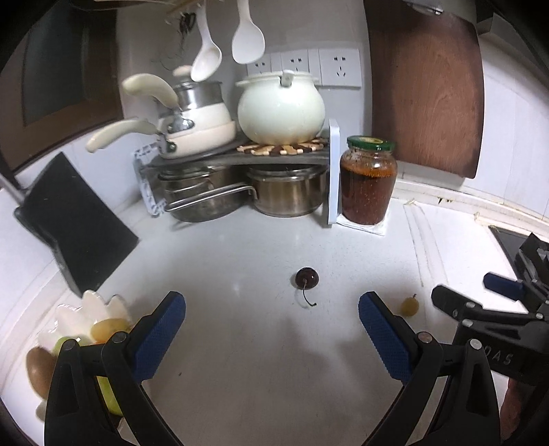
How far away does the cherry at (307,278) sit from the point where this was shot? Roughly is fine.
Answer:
10in
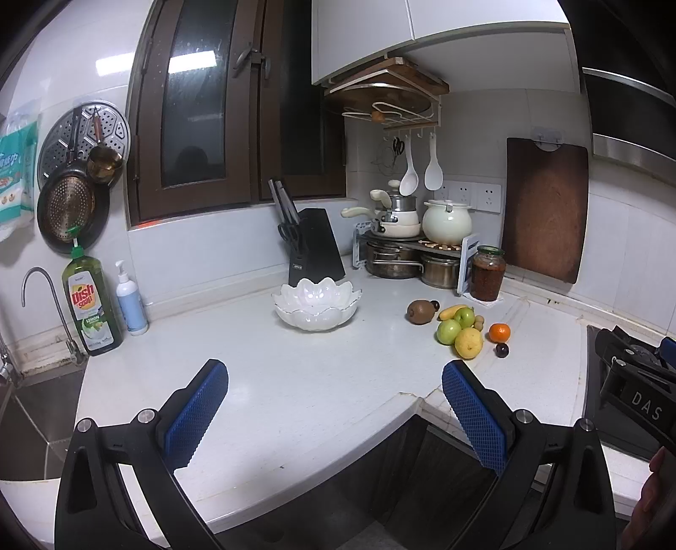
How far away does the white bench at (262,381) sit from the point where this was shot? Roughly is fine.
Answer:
15in
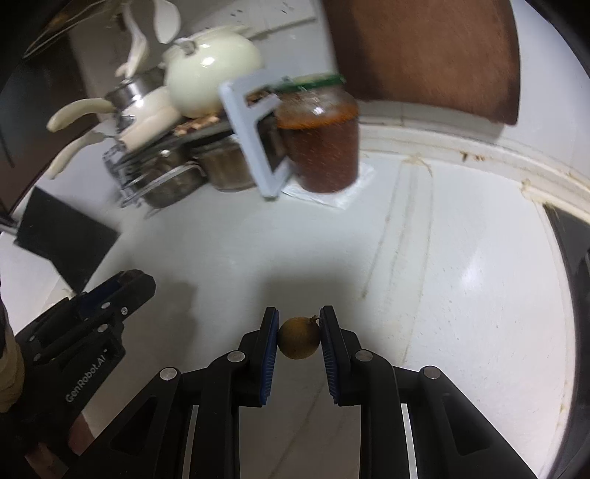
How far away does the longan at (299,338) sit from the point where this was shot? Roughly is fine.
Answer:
4in
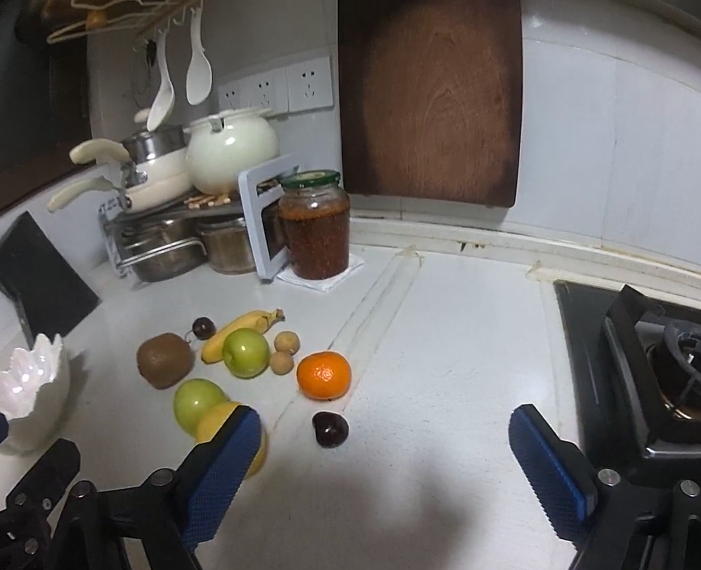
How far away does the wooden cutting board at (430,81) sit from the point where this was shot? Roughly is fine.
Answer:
15in
